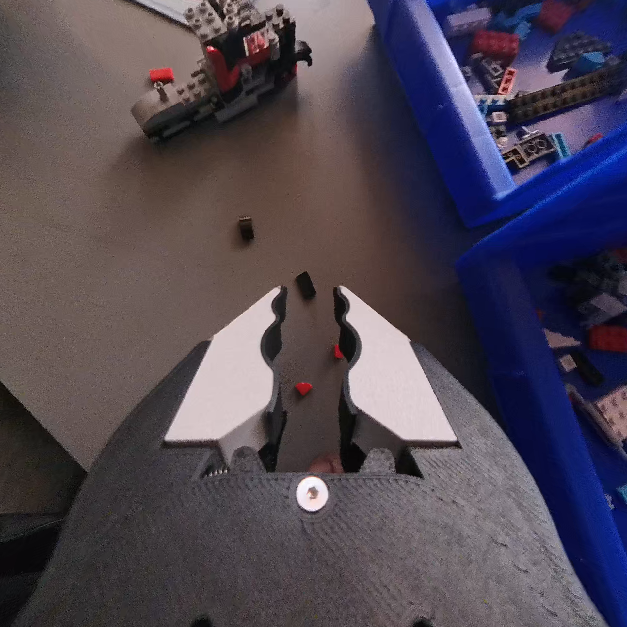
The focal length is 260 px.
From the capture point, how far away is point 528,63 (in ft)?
0.666

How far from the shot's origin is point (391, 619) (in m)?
0.038

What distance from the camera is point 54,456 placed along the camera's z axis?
6.49 inches

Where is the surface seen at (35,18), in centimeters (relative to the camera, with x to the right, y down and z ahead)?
(-21.4, -22.7, 20.2)

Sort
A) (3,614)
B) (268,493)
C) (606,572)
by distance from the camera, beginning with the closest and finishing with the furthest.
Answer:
(268,493)
(606,572)
(3,614)

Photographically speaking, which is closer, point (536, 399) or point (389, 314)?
point (536, 399)

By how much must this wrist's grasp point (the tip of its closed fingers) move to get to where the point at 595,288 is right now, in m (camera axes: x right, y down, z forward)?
(0.177, -0.001, 0.011)

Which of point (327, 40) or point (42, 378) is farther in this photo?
point (327, 40)

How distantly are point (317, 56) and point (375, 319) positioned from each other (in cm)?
22.4

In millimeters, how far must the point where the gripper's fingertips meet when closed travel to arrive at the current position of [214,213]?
91

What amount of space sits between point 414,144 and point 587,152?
11.9 centimetres

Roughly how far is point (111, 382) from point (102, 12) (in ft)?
0.929

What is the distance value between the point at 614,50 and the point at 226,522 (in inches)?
15.18

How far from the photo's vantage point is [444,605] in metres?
0.039

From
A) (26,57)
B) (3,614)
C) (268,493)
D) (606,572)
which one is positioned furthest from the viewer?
(26,57)

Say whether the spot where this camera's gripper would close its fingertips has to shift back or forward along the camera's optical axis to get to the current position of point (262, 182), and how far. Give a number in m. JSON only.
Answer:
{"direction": "forward", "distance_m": 0.033}

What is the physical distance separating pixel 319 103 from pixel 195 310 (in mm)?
177

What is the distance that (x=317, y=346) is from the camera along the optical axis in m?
0.169

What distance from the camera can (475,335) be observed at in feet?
0.568

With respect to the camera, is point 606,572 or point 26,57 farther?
point 26,57

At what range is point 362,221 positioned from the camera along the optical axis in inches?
7.23

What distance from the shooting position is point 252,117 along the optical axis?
0.637ft

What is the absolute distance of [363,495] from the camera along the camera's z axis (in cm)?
5.1

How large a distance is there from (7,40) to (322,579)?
37.4cm

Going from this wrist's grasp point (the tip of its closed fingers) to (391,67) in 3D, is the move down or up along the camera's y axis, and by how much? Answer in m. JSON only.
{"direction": "up", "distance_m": 0.175}

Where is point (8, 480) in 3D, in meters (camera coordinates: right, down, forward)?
(-0.194, 0.106, 0.167)

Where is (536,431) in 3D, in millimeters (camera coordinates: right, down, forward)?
(102, 54, 120)
